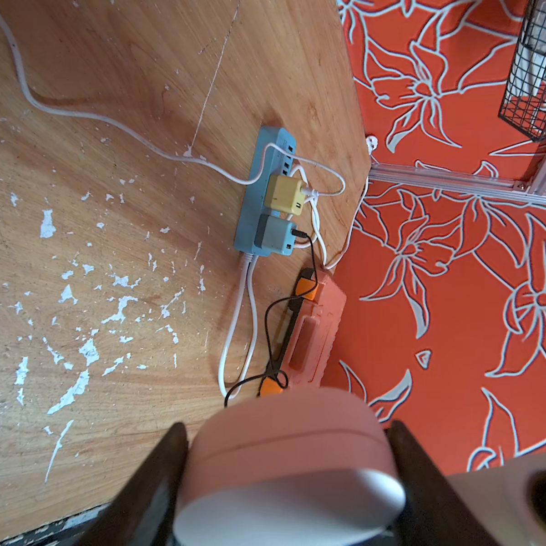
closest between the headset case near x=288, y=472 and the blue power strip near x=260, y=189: the headset case
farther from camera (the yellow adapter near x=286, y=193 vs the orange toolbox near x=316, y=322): the orange toolbox
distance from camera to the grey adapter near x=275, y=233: 38 cm
